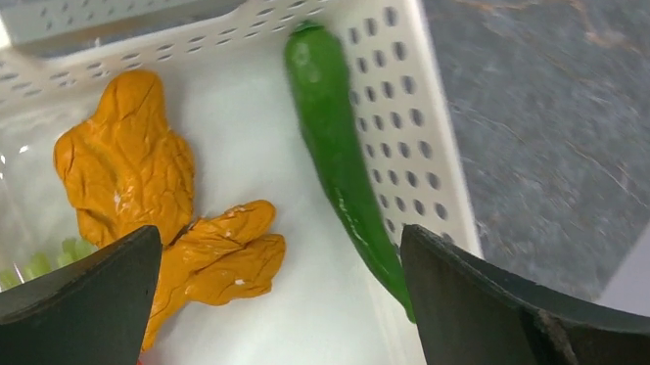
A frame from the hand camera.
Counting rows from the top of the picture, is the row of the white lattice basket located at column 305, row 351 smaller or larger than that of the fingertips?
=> larger
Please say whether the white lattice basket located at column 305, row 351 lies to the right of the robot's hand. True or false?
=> true
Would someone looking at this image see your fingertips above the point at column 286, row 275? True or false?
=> true
